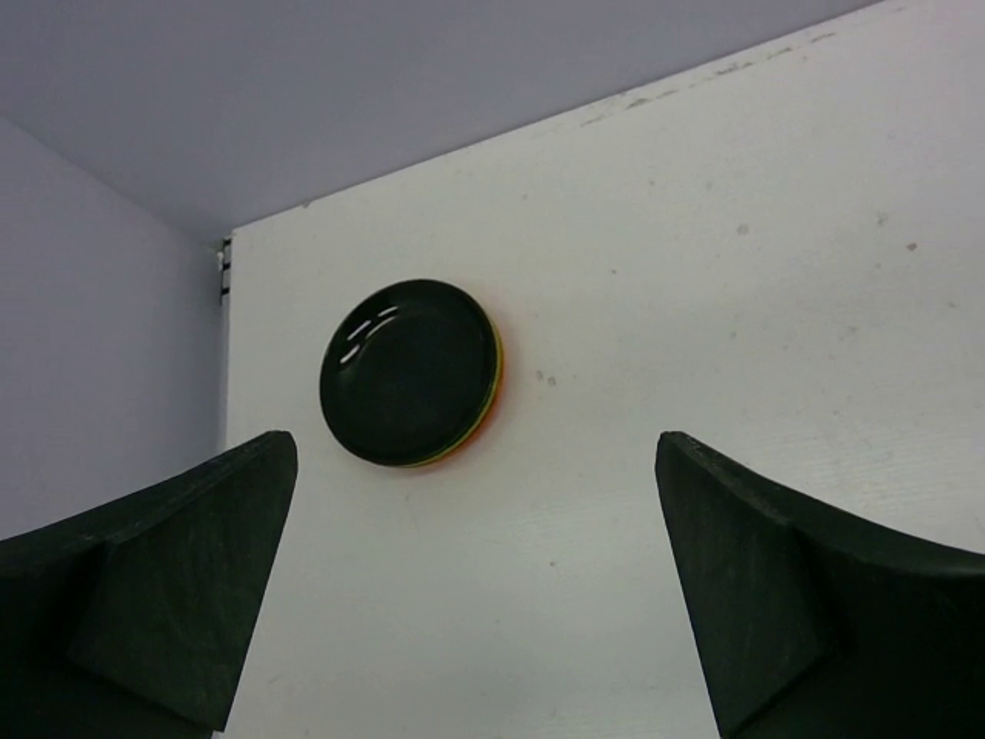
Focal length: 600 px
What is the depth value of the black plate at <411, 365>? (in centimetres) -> That's 48 centimetres.
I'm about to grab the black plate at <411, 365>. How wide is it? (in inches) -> Approximately 6 inches.
